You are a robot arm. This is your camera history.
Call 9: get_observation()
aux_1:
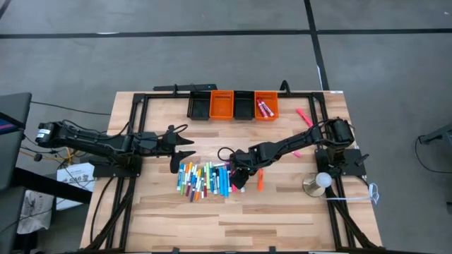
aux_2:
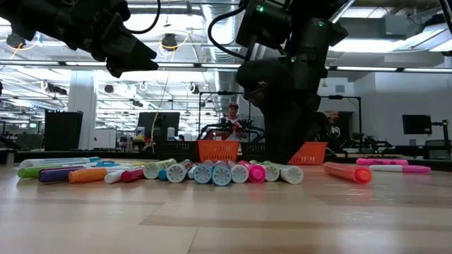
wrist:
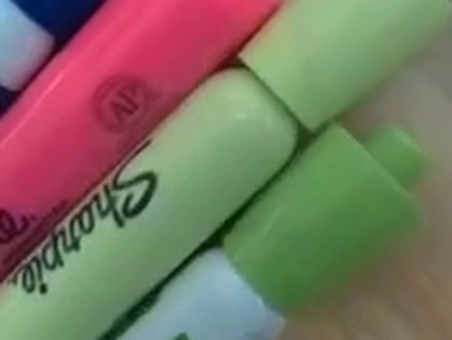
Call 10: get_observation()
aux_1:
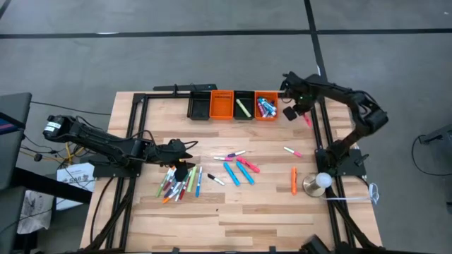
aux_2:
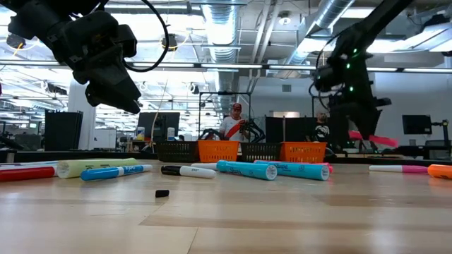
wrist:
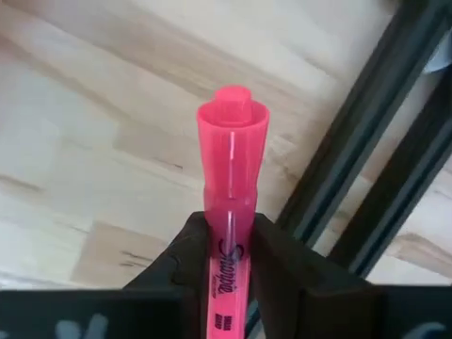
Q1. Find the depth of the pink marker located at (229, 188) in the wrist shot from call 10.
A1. approximately 8.3cm

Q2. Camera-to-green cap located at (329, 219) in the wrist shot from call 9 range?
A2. approximately 10.6cm

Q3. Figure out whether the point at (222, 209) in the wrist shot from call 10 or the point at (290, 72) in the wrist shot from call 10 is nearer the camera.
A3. the point at (222, 209) in the wrist shot from call 10

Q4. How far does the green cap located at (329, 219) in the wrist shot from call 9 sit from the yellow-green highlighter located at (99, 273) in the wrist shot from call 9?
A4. approximately 3.2cm

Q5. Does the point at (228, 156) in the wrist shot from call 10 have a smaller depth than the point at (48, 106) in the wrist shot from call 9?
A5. yes

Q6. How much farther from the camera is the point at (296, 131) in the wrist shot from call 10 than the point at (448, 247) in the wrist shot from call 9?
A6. 7.1cm

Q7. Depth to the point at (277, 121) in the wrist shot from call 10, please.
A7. approximately 18.5cm

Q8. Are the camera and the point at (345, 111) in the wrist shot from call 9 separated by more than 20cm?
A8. no

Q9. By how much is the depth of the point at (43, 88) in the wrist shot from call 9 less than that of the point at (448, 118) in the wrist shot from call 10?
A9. 9.2cm

